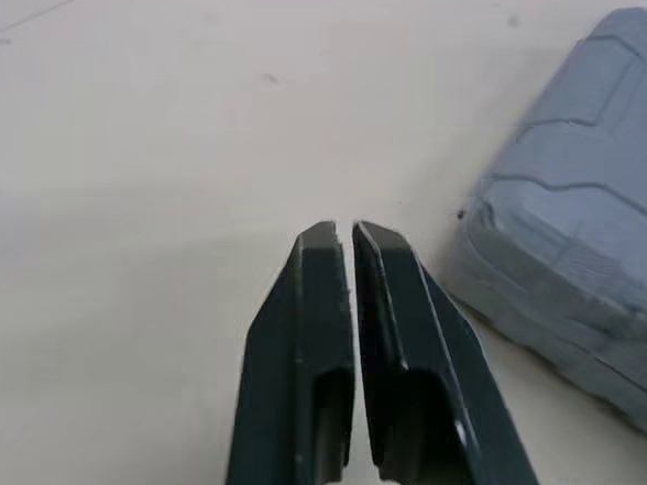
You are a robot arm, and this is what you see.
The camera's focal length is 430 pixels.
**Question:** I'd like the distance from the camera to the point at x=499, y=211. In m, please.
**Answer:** 0.111

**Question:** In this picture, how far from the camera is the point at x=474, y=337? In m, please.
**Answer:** 0.063

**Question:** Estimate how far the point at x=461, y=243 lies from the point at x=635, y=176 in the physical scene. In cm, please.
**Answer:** 5.6

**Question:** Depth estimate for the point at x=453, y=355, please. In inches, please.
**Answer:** 2.4

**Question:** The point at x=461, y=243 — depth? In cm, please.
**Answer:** 12.1

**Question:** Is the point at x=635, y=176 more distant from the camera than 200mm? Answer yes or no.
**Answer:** no

